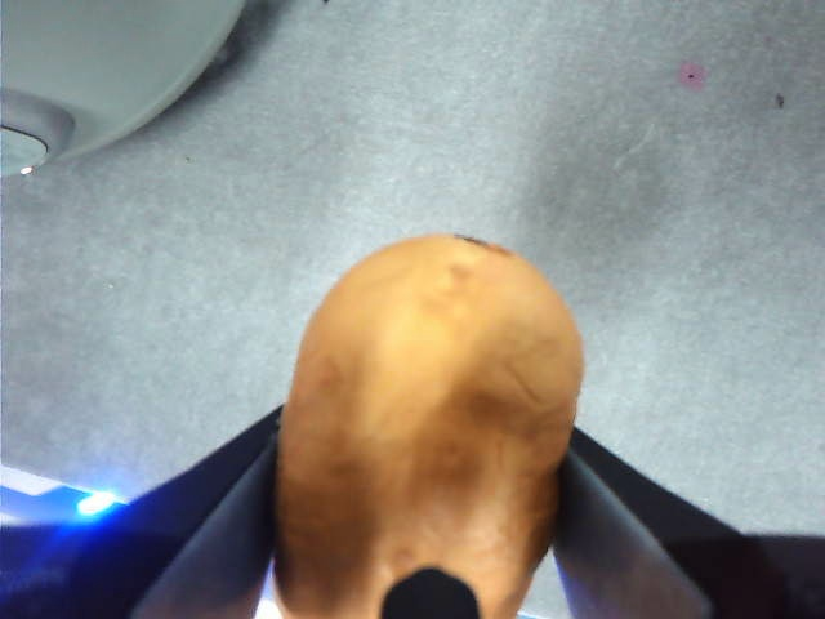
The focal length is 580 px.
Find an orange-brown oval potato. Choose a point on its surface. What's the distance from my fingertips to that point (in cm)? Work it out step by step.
Where the fingertips would meet: at (422, 419), depth ≈ 13.4 cm
Orange-brown oval potato: at (431, 406), depth ≈ 9.0 cm
Forward = object depth − fingertip depth = 9.0 − 13.4 = -4.4 cm
Right of the fingertips ≈ 0.1 cm
Down from the fingertips ≈ -1.1 cm
Distance = √(forward² + right² + down²) = √((-4.4)² + 0.1² + (-1.1)²) = 4.5 cm
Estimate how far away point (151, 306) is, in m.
0.287
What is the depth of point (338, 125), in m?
0.268
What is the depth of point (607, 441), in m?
0.268
